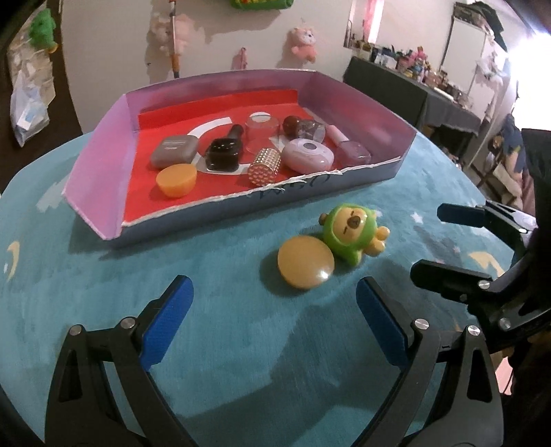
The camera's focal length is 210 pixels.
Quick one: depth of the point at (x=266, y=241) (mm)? 158 millimeters
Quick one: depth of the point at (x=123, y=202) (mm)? 165 millimeters
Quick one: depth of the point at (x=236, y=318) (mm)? 120 millimeters
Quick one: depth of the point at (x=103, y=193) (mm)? 138 millimeters
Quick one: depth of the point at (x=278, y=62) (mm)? 1034 millimeters
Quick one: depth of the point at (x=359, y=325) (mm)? 122 millimeters
